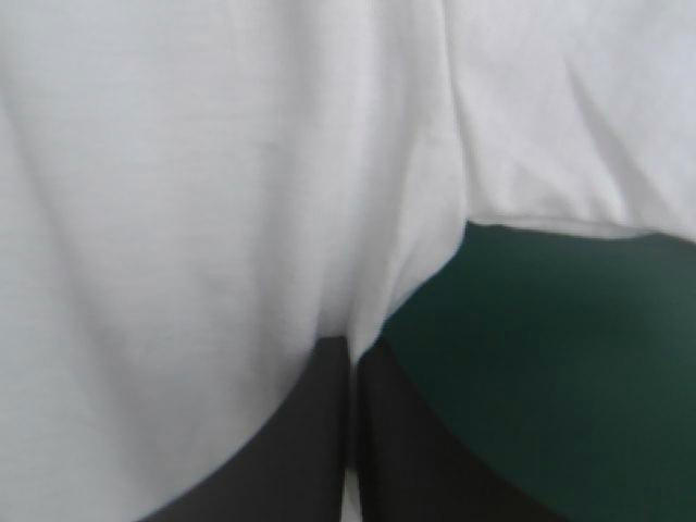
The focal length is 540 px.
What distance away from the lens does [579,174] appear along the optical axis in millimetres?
116

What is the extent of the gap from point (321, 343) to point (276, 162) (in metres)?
0.041

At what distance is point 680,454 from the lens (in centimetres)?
12.1

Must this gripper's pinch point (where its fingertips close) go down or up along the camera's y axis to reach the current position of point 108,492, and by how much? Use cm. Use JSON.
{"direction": "down", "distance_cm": 3.5}

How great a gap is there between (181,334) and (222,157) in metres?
0.044

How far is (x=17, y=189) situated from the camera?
123 millimetres

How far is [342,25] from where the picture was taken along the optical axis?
110 mm

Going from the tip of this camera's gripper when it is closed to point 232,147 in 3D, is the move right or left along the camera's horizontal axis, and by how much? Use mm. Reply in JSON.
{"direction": "left", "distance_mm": 27}

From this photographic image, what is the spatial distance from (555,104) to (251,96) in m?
0.065

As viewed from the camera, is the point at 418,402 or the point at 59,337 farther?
the point at 59,337

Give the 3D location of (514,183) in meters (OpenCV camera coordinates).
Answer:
(0.036, -0.011, 0.117)

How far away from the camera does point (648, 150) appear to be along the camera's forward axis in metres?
0.113

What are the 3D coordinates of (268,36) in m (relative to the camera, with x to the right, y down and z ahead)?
(-0.017, -0.042, 0.114)

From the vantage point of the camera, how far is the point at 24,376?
133 mm

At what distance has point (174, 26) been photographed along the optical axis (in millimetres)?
113

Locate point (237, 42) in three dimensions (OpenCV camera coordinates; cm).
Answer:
(-2.3, -4.1, 11.4)

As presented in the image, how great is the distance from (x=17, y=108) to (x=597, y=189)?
127mm

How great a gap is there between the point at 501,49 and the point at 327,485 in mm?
90

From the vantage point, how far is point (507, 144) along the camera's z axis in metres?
0.116

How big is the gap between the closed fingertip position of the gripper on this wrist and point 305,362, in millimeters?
12

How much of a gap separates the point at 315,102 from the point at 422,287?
0.047m

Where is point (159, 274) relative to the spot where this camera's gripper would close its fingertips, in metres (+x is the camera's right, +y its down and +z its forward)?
(-0.045, -0.023, 0.004)

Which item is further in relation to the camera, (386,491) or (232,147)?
(232,147)

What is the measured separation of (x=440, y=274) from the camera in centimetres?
12.1
